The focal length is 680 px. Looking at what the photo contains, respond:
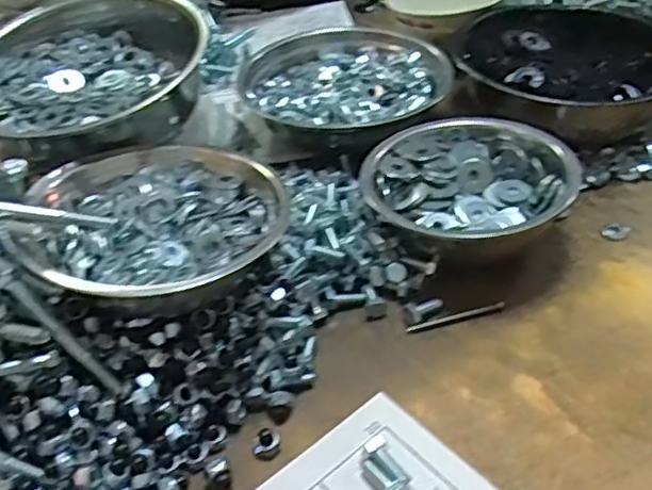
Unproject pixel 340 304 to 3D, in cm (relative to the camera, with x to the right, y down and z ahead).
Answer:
(1.1, 4.7, 53.7)

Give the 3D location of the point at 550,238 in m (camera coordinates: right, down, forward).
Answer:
(0.196, -0.006, 0.594)

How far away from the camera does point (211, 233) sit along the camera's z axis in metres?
0.503

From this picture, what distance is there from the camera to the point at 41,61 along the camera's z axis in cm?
64.5

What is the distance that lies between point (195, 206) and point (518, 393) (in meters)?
0.275

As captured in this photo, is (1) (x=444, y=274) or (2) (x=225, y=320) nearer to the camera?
(2) (x=225, y=320)

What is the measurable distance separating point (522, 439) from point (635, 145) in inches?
15.09

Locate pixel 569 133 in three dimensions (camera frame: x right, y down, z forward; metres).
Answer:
(0.239, -0.109, 0.667)

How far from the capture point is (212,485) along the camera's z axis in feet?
1.410

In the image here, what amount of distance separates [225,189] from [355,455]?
22.9cm

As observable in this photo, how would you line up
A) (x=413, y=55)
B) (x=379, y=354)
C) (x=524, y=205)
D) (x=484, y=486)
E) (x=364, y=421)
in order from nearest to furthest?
(x=484, y=486), (x=364, y=421), (x=379, y=354), (x=524, y=205), (x=413, y=55)

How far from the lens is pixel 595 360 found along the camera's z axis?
0.495 m

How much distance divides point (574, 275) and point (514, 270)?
52 mm

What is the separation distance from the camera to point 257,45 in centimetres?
92.7

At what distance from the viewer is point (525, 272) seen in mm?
564

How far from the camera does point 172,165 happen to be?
549 mm

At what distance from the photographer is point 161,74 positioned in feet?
2.174

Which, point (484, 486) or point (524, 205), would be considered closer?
point (484, 486)

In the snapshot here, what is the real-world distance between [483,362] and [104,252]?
0.282 metres

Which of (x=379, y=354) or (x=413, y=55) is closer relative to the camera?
(x=379, y=354)

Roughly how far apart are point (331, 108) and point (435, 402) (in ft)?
1.120

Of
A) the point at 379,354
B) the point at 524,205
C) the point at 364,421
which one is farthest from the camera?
the point at 524,205

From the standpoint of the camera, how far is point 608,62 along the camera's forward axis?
0.752 metres
